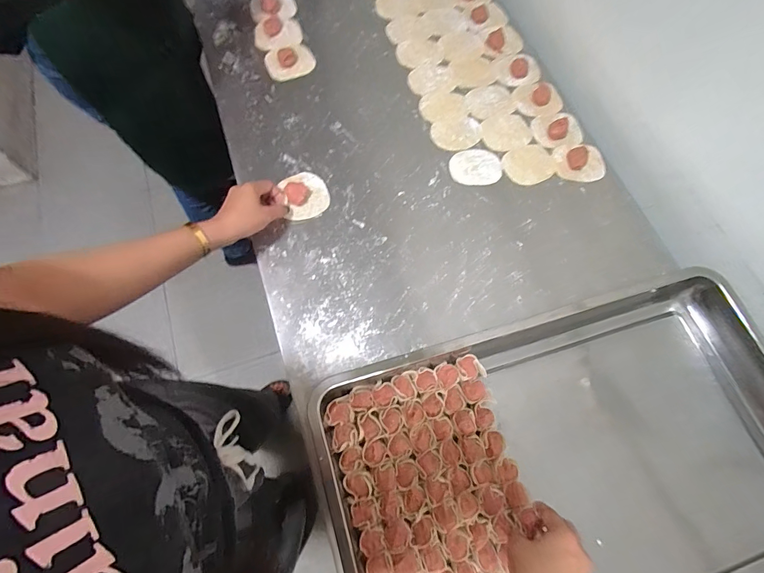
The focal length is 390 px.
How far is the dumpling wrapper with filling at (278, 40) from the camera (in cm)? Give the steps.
Opposite edges: (254, 34), (303, 34)
Physical size: about 9.3 cm
Apparent size = 303 - 254 = 49 px
Distance from the camera = focal length * physical size / apparent size = 390 * 9.3 / 49 = 74.0 cm
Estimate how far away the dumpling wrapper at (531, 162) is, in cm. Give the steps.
Opposite edges: (501, 164), (555, 164)
Physical size: about 9.0 cm
Apparent size = 555 - 501 = 54 px
Distance from the camera = focal length * physical size / apparent size = 390 * 9.0 / 54 = 65.0 cm
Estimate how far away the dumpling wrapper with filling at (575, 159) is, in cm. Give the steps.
Opposite edges: (554, 163), (605, 163)
Physical size: about 8.6 cm
Apparent size = 605 - 554 = 51 px
Distance from the camera = focal length * physical size / apparent size = 390 * 8.6 / 51 = 65.8 cm
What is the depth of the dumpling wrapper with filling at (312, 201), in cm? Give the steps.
Opposite edges: (287, 204), (329, 193)
Physical size: about 6.8 cm
Apparent size = sqrt((329 - 287)^2 + (204 - 193)^2) = 43 px
Distance from the camera = focal length * physical size / apparent size = 390 * 6.8 / 43 = 61.7 cm
